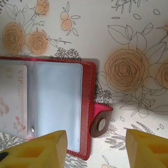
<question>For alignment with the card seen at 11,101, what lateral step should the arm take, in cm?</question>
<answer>Maybe 11.3 cm left.</answer>
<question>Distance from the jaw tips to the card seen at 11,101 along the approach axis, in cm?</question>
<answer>The card seen at 11,101 is 8.8 cm ahead.</answer>
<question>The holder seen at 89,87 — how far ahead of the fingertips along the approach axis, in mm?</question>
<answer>Roughly 52 mm ahead of the tips.</answer>
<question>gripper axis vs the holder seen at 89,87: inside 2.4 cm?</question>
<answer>yes</answer>
